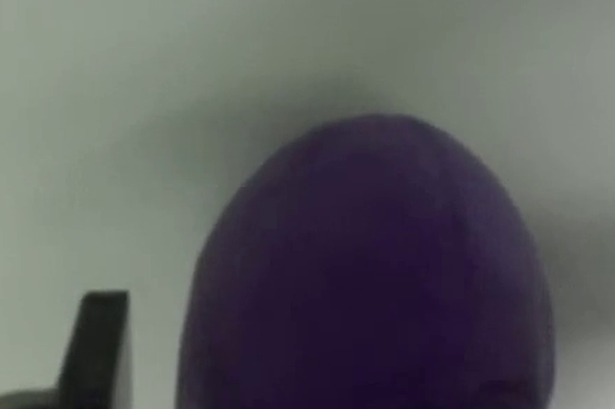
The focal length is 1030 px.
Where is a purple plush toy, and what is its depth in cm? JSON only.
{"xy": [366, 374], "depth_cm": 13.9}
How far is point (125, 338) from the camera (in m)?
0.148
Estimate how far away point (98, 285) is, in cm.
21.4
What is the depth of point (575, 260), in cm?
19.0
